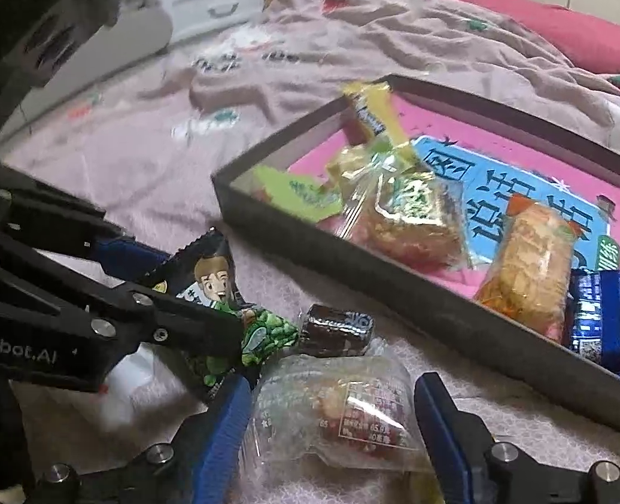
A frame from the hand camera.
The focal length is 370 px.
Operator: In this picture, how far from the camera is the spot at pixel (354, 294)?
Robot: Approx. 18.1 cm.
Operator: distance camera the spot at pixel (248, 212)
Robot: Approx. 20.4 cm.
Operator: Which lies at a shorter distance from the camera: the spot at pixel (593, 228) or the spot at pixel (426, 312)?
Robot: The spot at pixel (426, 312).
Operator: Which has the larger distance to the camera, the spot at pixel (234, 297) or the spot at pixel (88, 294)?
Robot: The spot at pixel (234, 297).
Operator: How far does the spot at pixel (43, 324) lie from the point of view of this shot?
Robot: Approx. 6.5 cm.
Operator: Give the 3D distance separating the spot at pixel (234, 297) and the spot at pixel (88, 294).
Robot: Approx. 7.1 cm.
